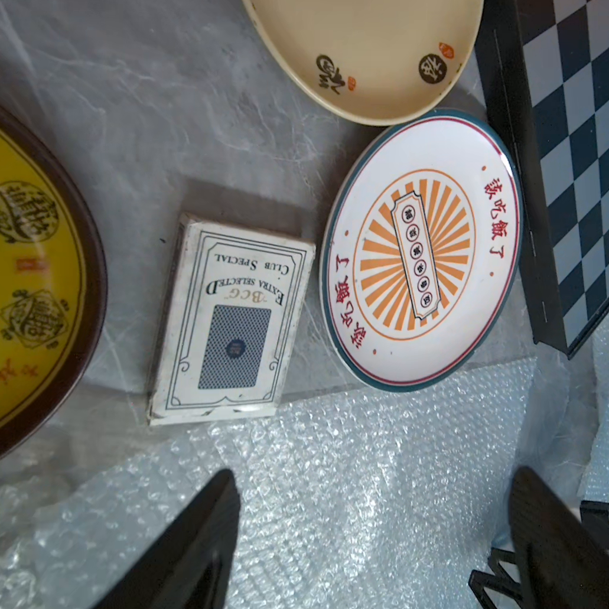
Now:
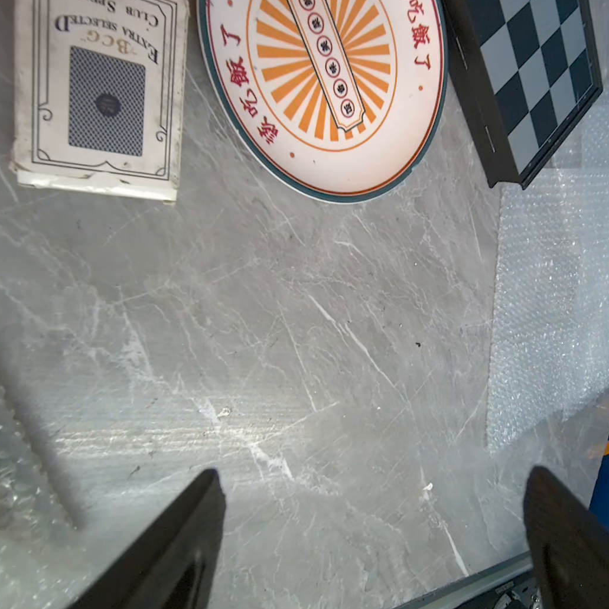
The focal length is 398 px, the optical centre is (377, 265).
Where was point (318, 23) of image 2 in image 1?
[414, 232]
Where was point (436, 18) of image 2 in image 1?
[516, 215]
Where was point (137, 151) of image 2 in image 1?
[251, 382]
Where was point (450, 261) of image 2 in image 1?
[489, 414]
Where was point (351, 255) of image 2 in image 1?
[406, 423]
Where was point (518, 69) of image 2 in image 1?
[581, 259]
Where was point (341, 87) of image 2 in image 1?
[424, 283]
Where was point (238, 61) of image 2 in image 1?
[344, 280]
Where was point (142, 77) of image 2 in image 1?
[267, 319]
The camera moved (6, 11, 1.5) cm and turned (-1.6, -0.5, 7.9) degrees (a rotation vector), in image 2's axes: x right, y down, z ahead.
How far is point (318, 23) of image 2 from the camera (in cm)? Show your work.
Match in image 1: (414, 232)
Lens distortion: small, but non-square pixels can throw off triangulation
Estimated depth ≈ 24.8 cm
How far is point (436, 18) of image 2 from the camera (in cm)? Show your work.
Match in image 1: (516, 215)
Lens distortion: small, but non-square pixels can throw off triangulation
Estimated depth ≈ 28.9 cm
